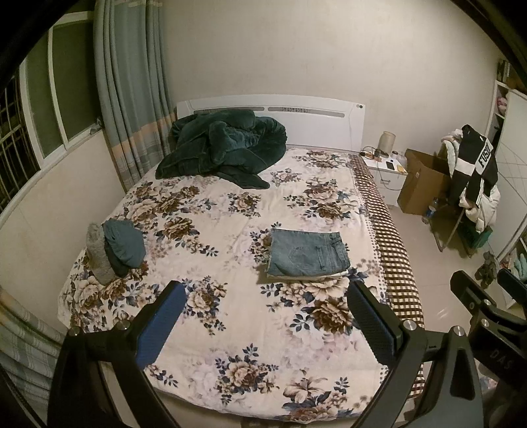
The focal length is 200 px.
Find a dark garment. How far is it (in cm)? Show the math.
Location: (299, 254)
Opposite edges: (270, 252), (348, 257)
Apparent size = √((348 - 270)² + (257 - 252)²) = 78 px
Real size ≈ 32.0 cm
Distance from the camera = focal length × real size / apparent size = 200 × 32.0 / 78 = 82.1 cm
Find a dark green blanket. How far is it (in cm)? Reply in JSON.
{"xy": [229, 145], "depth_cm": 131.4}
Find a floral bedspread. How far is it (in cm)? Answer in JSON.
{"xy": [257, 346], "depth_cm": 61.1}
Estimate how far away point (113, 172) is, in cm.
131.8
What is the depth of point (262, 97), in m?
1.65
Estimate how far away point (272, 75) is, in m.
1.51
